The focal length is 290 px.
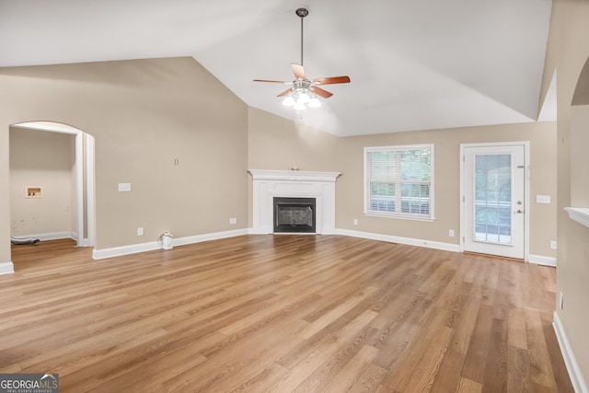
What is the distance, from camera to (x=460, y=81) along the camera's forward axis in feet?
12.9

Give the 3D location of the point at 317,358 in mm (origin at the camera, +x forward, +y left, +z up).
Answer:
(2037, -159, -1145)

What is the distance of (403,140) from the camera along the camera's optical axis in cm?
587

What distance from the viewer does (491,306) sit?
2.94 meters

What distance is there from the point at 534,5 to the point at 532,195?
9.98 ft

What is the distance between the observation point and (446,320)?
104 inches

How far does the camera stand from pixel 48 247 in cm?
544

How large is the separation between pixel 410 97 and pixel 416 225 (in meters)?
2.52

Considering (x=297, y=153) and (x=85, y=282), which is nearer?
(x=85, y=282)

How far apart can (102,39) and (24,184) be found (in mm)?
4175

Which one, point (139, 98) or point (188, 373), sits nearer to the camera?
point (188, 373)

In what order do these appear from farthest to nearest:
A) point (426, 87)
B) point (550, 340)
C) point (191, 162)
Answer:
point (191, 162)
point (426, 87)
point (550, 340)

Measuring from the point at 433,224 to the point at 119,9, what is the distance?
5710 millimetres

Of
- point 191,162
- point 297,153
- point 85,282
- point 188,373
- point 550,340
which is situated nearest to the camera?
point 188,373

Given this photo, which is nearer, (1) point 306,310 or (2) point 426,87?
(1) point 306,310

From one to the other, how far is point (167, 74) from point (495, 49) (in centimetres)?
506

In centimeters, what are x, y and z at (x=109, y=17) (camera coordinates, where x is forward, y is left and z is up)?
(297, 190, 184)

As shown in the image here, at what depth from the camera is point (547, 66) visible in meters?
3.06

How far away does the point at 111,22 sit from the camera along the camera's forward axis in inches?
122

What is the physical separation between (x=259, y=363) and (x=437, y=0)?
354 cm

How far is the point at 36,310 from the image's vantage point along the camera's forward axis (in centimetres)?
276

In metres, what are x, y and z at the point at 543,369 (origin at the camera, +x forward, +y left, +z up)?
(1.96, -1.69, -1.18)

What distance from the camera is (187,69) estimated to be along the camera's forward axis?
5551 millimetres
